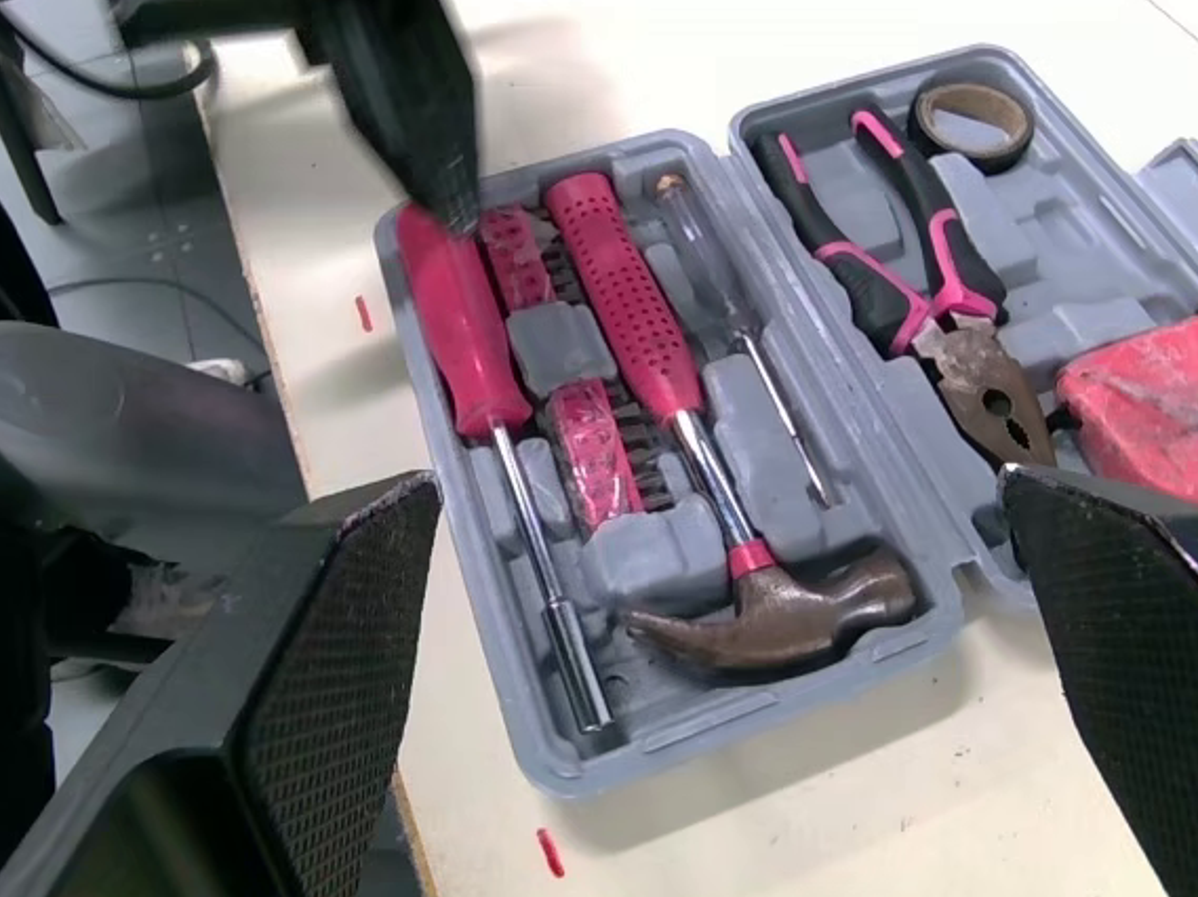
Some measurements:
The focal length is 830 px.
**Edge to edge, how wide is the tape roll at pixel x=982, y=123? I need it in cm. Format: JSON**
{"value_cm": 4.4}

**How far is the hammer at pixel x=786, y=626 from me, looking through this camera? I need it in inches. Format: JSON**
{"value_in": 8.3}

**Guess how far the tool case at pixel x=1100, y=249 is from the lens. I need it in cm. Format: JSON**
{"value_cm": 27.3}

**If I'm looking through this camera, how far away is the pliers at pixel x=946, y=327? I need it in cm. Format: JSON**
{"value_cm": 26.1}

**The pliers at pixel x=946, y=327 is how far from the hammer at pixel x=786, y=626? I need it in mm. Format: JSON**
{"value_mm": 114}

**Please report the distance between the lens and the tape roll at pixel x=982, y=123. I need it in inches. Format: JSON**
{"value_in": 12.0}

